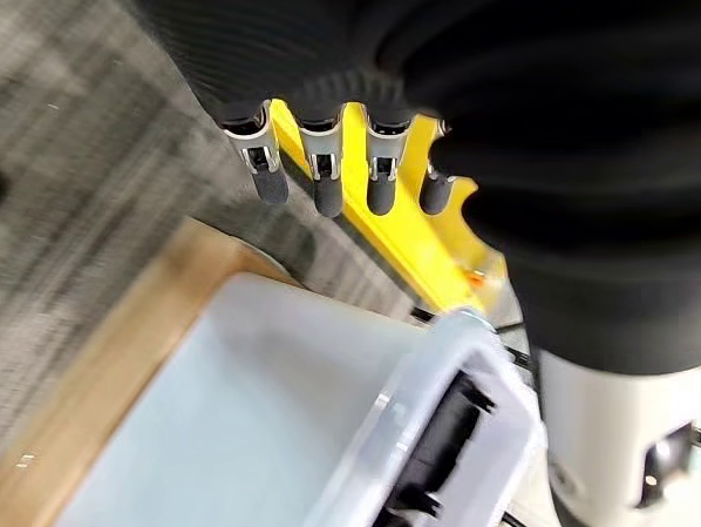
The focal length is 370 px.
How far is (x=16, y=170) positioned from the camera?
42.0 cm

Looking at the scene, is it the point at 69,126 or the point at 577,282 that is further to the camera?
the point at 69,126

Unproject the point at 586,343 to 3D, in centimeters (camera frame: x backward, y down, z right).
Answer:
(-7.3, 1.6, 4.7)

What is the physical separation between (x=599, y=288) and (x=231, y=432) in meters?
0.30

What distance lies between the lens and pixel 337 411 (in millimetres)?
239

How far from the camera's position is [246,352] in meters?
0.34

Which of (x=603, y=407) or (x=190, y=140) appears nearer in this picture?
(x=603, y=407)

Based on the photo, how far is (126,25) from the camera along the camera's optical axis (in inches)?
17.79

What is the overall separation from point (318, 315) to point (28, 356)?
41.6 centimetres

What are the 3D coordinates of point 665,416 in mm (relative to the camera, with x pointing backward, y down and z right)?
(-77, 33, 67)

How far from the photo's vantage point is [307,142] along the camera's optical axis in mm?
145

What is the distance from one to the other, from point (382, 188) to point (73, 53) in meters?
0.47

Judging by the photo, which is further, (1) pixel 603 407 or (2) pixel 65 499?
(2) pixel 65 499

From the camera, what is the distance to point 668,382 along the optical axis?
0.07 m

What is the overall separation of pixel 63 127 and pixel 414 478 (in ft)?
1.85

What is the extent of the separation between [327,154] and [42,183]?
1.507ft

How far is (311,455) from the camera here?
0.23 metres

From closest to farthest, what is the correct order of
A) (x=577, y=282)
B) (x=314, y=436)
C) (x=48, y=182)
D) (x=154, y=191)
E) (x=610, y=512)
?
1. (x=577, y=282)
2. (x=610, y=512)
3. (x=314, y=436)
4. (x=48, y=182)
5. (x=154, y=191)

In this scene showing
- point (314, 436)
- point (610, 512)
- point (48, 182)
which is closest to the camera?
point (610, 512)

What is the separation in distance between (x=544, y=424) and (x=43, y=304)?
0.57 m

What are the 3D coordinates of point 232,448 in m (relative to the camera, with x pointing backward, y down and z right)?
(-0.279, 0.144, -0.091)

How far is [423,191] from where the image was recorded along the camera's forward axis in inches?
6.56

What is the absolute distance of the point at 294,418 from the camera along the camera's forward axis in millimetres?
259
